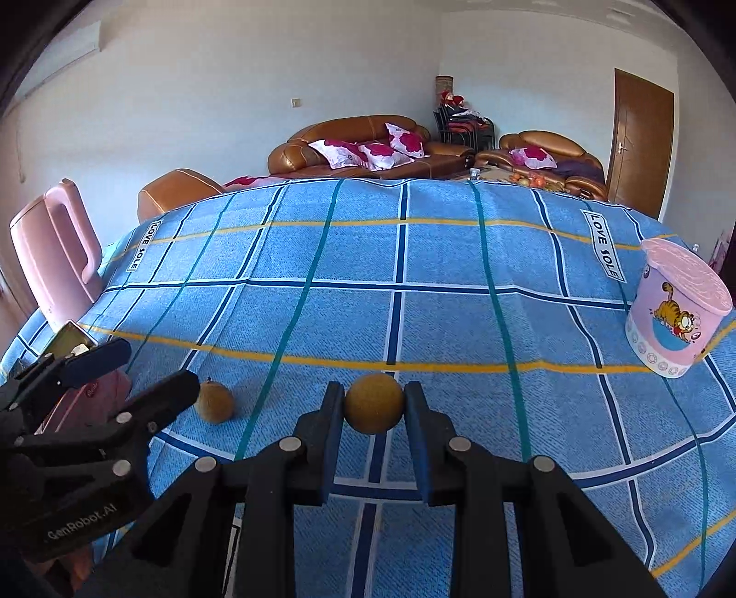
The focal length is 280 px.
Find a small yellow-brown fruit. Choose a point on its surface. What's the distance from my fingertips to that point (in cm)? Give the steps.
Where the fingertips would meet: at (373, 394), depth ≈ 12.9 cm
Small yellow-brown fruit: at (374, 399), depth ≈ 10.8 cm
Ahead = object depth − fingertip depth = 10.8 − 12.9 = -2.1 cm
Right of the fingertips ≈ 0.0 cm
Down from the fingertips ≈ -0.4 cm
Straight-line distance = √(ahead² + right² + down²) = √((-2.1)² + 0.0² + (-0.4)²) = 2.1 cm
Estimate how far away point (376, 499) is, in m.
0.114
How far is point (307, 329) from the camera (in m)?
0.204
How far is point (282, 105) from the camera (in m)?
1.926
